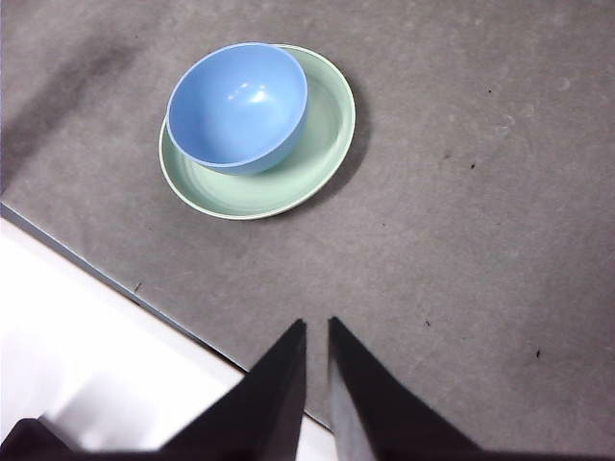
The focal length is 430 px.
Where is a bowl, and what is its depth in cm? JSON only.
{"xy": [235, 109], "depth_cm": 44.6}
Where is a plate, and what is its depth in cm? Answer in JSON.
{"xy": [274, 191], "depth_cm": 40.9}
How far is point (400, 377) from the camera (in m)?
0.338
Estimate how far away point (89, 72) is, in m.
0.529
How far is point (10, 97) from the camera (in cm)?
54.1
